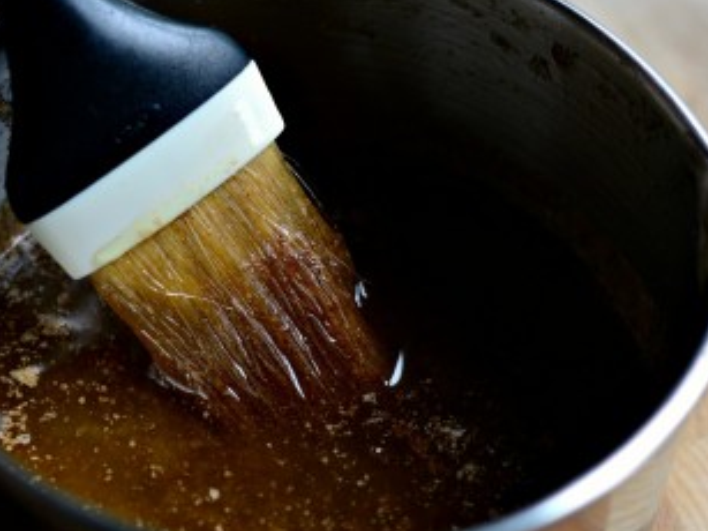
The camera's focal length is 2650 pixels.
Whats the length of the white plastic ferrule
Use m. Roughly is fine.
0.04 metres, roughly.
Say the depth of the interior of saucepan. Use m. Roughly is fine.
It's 0.49 metres away.
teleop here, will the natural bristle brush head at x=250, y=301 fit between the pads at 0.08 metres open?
yep
